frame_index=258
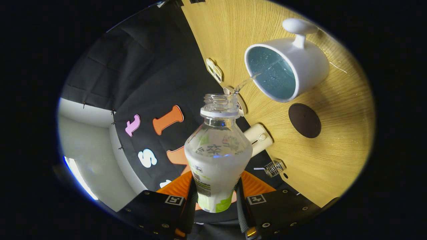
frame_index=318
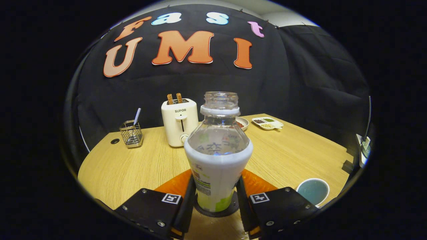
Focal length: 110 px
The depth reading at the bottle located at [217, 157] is 0.076 m.
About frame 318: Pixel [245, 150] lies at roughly 0.084 m from the camera.
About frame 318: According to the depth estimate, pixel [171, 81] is 0.522 m from the camera.
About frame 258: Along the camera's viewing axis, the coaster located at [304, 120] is 0.191 m out.
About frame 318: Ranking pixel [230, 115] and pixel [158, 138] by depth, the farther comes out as pixel [158, 138].
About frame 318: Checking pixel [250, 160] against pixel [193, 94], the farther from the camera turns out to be pixel [193, 94].
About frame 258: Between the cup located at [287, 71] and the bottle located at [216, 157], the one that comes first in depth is the bottle.
